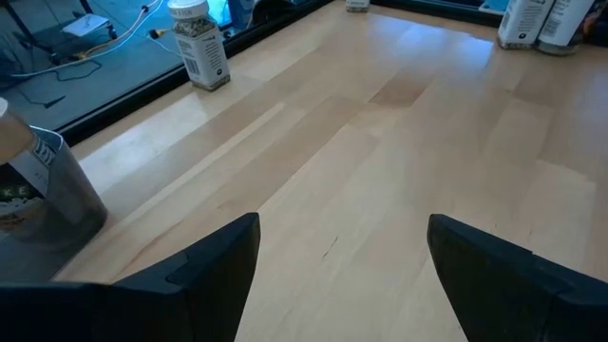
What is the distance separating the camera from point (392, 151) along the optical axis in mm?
319

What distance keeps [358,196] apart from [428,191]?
64 mm

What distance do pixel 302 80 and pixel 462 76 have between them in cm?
21.6

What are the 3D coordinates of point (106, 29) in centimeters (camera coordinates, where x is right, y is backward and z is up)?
(-194.3, -295.8, 140.5)

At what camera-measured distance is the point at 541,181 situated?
280 millimetres

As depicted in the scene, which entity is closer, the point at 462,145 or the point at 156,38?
the point at 462,145

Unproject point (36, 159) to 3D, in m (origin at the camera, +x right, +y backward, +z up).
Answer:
(-0.186, -0.209, 0.011)

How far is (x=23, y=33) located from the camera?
2680mm

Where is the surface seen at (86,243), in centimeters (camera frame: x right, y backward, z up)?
(-18.9, -26.2, -6.0)

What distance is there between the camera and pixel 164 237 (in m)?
0.262

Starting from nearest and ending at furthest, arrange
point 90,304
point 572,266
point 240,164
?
point 90,304 → point 572,266 → point 240,164

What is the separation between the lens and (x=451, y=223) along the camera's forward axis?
0.310ft

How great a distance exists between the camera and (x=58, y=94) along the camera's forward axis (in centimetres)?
225.0

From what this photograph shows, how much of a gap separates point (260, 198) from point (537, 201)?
24.4 centimetres

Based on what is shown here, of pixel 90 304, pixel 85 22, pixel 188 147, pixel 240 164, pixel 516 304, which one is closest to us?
pixel 90 304

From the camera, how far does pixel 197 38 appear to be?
14.56 inches

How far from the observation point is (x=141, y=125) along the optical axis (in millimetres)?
374

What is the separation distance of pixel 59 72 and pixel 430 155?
124.76 inches

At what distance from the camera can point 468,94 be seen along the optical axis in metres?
0.381

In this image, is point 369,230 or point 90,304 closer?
point 90,304

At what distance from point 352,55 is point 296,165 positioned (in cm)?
24.6

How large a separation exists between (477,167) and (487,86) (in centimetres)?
15.5

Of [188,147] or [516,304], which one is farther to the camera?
[188,147]
